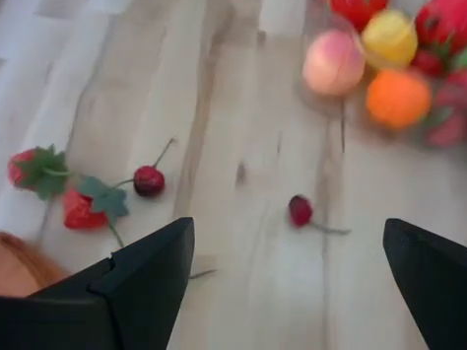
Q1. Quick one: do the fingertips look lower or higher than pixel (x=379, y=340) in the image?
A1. higher

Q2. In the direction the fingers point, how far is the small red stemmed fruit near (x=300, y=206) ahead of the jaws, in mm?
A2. about 118 mm

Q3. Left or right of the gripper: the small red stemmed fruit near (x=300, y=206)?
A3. right

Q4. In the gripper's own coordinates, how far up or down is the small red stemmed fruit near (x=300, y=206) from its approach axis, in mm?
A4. down: 47 mm

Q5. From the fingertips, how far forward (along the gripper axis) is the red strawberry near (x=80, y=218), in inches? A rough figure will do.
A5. about 4 in

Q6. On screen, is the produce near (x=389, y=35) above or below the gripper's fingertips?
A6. above

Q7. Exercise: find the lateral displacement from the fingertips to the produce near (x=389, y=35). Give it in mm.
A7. right: 94 mm

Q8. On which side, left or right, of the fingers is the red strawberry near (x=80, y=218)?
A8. left

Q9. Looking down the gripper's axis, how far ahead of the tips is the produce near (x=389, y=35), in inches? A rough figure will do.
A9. about 7 in

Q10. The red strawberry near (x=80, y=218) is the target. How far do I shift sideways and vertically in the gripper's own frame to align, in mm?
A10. left: 134 mm, then down: 46 mm

